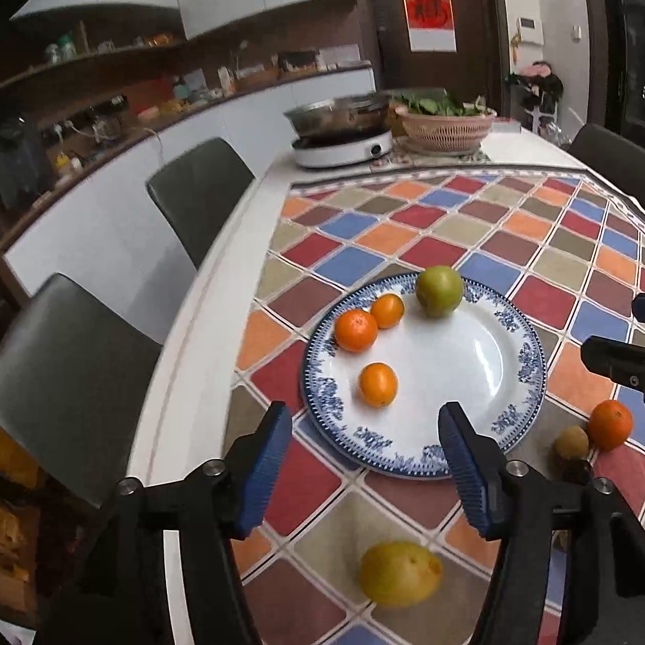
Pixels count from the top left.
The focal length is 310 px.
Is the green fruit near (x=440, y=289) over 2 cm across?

yes

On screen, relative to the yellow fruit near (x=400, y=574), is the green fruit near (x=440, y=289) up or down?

up

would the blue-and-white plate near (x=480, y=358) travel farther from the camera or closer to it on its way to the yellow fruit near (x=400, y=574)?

closer

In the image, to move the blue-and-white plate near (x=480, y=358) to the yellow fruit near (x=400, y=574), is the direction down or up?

down

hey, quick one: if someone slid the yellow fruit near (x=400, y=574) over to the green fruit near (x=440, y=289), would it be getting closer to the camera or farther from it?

farther

